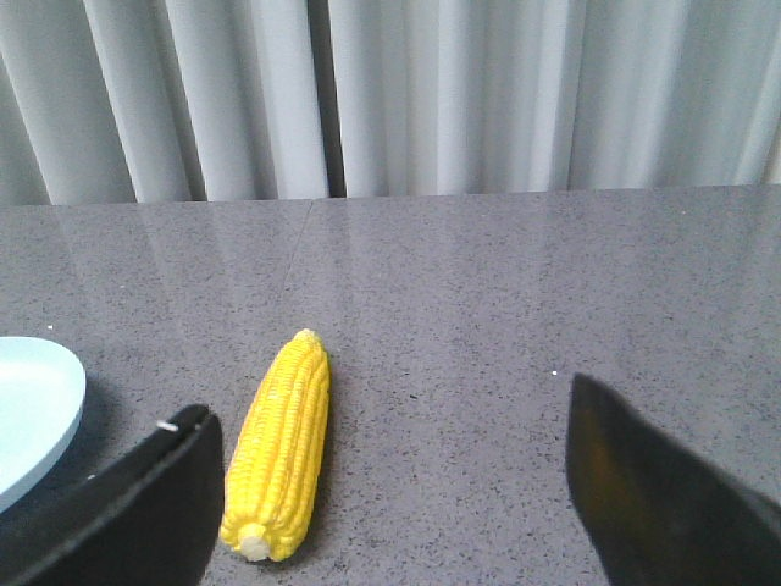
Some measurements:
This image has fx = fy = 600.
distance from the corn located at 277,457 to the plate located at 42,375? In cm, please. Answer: 23.0 centimeters.
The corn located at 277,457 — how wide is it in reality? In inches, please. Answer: 1.9 inches.
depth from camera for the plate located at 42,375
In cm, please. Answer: 44.6 centimeters.
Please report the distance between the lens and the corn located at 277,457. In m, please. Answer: 0.326 meters.
